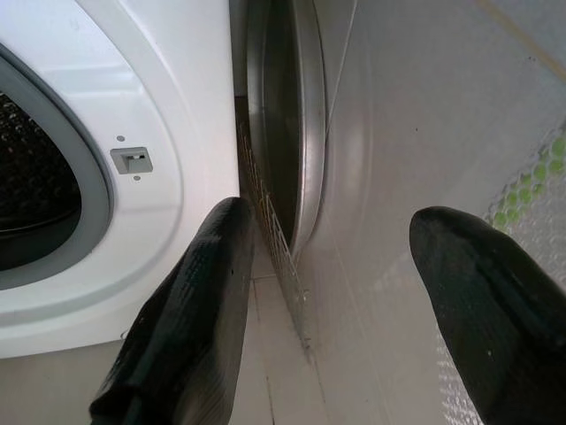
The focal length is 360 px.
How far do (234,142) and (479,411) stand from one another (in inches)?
9.22

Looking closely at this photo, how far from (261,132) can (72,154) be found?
40.3cm

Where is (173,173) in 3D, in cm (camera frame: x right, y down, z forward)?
(-8.7, -2.8, 28.6)

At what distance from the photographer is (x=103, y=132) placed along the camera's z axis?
24.6 cm

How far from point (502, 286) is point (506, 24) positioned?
0.133 meters

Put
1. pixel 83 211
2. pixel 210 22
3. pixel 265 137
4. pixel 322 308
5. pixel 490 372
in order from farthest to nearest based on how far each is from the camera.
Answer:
pixel 265 137 → pixel 322 308 → pixel 83 211 → pixel 210 22 → pixel 490 372

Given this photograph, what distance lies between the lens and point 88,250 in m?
0.350

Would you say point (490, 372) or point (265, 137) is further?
point (265, 137)

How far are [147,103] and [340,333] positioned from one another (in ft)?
1.145

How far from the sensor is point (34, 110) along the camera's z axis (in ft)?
0.751

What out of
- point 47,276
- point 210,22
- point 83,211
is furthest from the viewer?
point 47,276

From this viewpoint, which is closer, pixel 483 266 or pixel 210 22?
pixel 483 266

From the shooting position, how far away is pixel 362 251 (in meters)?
0.345

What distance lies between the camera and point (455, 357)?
7.9 centimetres

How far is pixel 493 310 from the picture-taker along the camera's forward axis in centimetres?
6.4

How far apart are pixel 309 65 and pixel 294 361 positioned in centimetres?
47.1

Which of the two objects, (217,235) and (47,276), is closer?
(217,235)

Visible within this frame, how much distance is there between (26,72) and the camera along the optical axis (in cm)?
20.8

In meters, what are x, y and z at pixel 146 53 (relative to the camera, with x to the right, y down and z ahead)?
(-0.078, -0.089, 0.205)

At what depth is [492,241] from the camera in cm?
7.2

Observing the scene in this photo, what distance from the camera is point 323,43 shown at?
0.334 meters

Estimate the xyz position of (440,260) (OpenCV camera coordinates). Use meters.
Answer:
(0.037, 0.012, 0.083)

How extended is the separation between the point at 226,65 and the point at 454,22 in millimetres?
128
